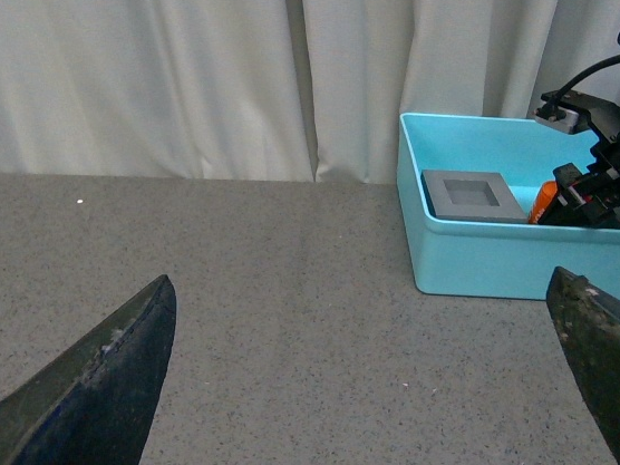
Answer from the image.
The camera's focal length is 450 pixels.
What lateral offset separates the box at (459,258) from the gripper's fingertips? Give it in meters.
From here, 0.130 m to the right.
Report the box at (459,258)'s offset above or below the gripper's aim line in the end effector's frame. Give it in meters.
You'd move 0.190 m down.
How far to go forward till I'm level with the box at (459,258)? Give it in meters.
About 0.263 m, forward only.
